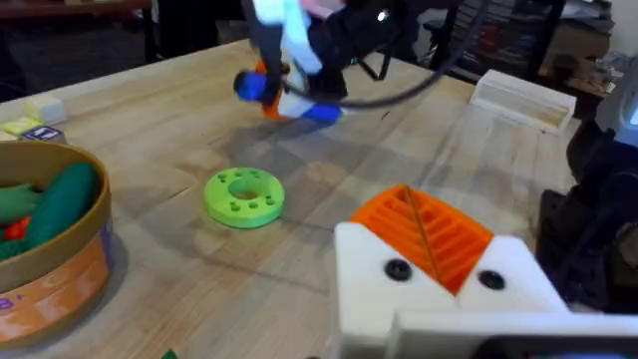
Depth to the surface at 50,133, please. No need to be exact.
about 0.42 metres

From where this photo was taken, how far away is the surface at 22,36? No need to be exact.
about 2.81 metres

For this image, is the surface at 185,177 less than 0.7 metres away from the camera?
yes

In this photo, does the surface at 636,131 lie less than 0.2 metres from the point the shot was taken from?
no

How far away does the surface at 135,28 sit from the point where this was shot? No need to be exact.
about 3.31 metres

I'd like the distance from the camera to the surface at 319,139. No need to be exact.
about 0.56 metres

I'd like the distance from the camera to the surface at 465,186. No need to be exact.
about 0.52 metres

